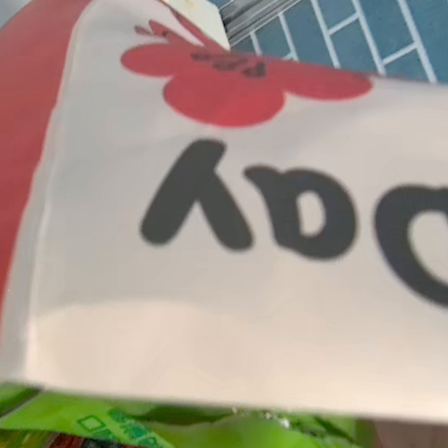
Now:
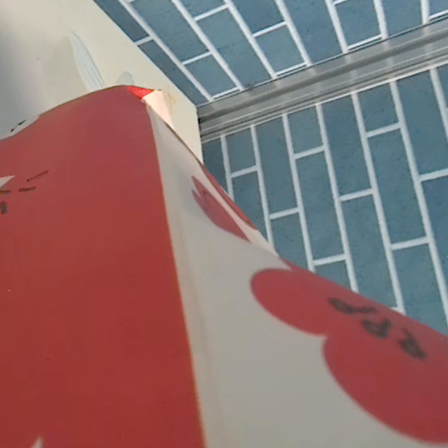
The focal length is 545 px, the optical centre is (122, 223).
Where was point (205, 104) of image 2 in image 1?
[228, 4]
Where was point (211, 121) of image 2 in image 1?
[238, 19]
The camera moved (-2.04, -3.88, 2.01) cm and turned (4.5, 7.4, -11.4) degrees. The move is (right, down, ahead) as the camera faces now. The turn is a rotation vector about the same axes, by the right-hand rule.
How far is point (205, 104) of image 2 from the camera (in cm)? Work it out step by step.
Match in image 1: (228, 4)
Lens distortion: small, but non-square pixels can throw off triangulation
Depth by eye ≈ 69.7 cm
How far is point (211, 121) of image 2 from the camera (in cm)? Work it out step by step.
Match in image 1: (238, 19)
Lens distortion: small, but non-square pixels can throw off triangulation
Depth by eye ≈ 69.0 cm
